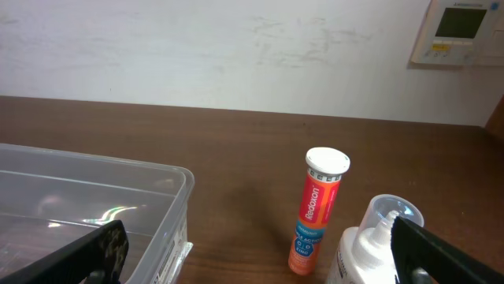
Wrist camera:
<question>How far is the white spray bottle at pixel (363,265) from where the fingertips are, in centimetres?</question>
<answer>11.2 cm</answer>
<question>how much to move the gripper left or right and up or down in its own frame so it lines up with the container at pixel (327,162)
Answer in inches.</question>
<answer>Right by 2.3 in; down by 1.0 in</answer>
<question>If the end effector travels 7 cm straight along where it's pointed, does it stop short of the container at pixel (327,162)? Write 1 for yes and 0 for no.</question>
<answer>1</answer>
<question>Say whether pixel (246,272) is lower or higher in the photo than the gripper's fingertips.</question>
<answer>Lower</answer>
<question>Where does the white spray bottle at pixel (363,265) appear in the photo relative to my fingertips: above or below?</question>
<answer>Below</answer>
